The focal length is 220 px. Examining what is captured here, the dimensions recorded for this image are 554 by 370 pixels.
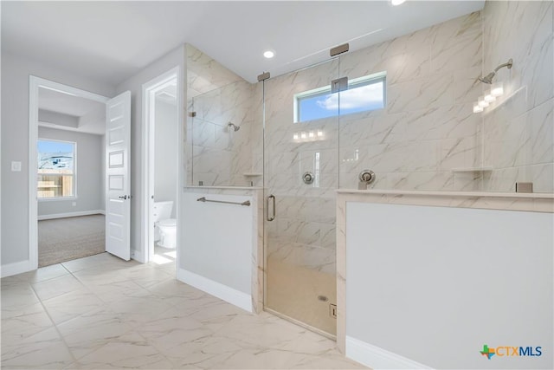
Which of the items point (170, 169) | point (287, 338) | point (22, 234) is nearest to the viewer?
point (287, 338)

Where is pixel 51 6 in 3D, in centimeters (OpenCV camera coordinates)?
(-195, -154, 190)

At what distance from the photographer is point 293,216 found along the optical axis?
231cm

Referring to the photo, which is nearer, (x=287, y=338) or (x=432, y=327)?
(x=432, y=327)

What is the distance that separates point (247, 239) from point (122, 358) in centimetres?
105

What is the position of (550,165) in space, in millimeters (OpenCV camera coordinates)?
(1415, -98, 1134)

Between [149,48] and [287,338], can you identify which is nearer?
[287,338]

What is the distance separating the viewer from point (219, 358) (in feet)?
4.38

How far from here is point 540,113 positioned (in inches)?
48.5

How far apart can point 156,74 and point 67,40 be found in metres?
0.84

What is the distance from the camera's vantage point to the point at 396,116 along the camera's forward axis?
228 centimetres

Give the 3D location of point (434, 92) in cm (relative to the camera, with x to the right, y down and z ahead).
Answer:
(152, -90, 212)

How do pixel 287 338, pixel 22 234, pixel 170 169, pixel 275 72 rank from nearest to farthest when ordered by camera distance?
1. pixel 287 338
2. pixel 275 72
3. pixel 22 234
4. pixel 170 169

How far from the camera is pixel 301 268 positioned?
2.42 meters

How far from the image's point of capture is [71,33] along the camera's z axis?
7.34 ft

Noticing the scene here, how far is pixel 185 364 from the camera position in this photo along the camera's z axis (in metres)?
1.29

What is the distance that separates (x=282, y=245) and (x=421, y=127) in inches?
72.5

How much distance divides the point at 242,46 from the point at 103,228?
4947mm

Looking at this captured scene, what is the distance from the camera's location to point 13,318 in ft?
5.56

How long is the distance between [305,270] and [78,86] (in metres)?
3.90

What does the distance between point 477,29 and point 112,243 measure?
4.90m

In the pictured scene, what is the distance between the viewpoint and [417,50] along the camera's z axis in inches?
86.3

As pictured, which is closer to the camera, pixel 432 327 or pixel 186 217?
pixel 432 327
